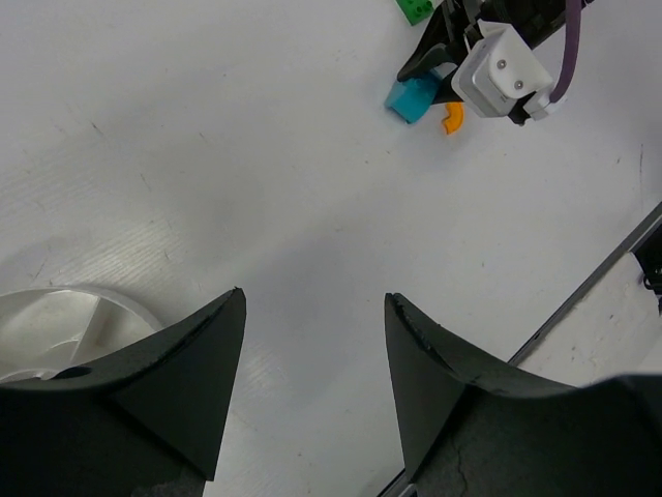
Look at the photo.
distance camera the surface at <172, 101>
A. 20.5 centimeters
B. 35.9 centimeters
B. 35.9 centimeters
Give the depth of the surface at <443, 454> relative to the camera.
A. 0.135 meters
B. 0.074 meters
B. 0.074 meters
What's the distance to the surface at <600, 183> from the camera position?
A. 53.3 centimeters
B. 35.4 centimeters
A. 53.3 centimeters
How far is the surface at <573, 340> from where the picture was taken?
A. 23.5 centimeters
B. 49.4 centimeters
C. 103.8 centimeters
B. 49.4 centimeters
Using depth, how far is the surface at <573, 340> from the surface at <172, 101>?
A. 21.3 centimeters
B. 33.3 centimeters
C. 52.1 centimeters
C. 52.1 centimeters
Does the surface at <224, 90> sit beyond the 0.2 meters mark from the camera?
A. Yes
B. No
A. Yes
